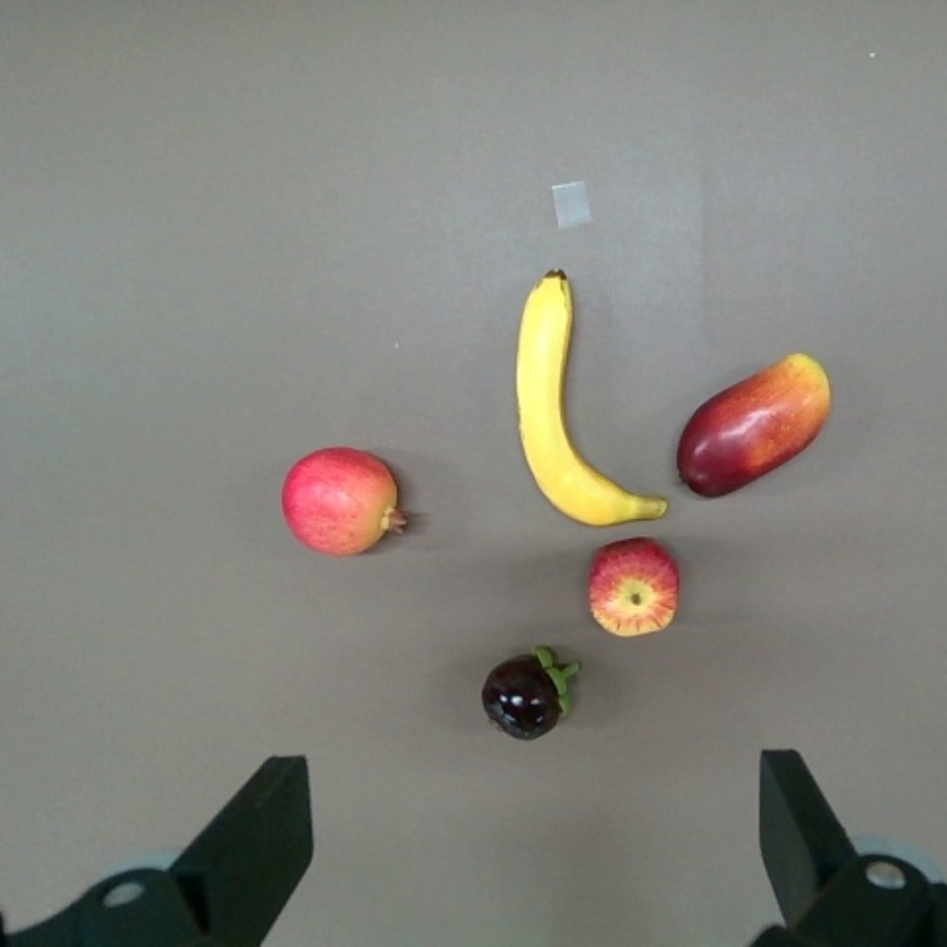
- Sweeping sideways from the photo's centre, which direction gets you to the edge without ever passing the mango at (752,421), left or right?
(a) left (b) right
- (a)
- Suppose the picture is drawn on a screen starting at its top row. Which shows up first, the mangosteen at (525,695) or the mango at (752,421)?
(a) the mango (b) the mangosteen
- (a)
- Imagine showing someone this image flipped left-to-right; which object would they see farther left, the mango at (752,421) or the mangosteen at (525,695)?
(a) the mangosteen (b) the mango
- (b)
